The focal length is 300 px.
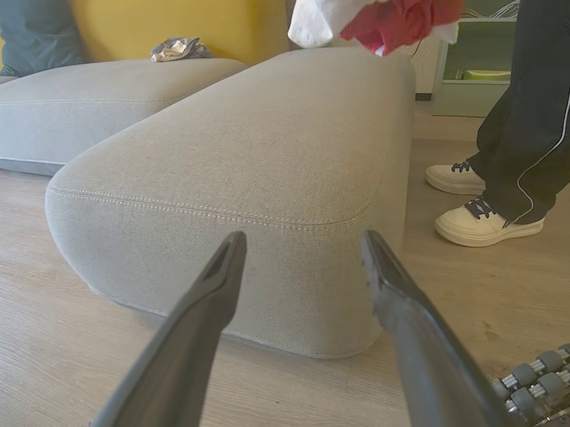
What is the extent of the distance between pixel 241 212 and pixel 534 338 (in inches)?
23.75

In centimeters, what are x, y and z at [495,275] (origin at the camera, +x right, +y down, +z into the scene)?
(49.0, 14.5, 63.8)

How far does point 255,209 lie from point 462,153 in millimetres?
1068

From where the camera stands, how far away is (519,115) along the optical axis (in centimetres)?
53.6

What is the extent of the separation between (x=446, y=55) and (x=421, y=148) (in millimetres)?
555

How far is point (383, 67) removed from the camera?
0.77 metres

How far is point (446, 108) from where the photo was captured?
4.511 ft

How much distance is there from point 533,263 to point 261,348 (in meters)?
0.66

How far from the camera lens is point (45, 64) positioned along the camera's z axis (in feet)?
4.23

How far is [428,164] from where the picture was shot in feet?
3.45

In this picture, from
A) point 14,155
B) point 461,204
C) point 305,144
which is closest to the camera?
point 305,144

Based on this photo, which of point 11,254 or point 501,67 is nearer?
point 11,254

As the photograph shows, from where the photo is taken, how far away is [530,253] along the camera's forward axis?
67.2 centimetres

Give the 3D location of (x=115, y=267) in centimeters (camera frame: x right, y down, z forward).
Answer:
(-26.1, 8.3, 47.6)

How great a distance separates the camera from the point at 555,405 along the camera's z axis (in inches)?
11.42

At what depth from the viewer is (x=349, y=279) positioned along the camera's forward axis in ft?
1.11

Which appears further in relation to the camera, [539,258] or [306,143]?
[539,258]

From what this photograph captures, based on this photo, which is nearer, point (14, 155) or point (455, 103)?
point (14, 155)

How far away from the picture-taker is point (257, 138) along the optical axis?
44.1 centimetres

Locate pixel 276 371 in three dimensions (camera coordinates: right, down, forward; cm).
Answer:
(-1.5, 28.4, 53.4)

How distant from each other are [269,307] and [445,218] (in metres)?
0.56

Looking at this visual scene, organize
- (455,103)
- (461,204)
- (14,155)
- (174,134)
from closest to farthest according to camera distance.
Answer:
(174,134), (461,204), (14,155), (455,103)

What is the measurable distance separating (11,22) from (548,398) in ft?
6.67
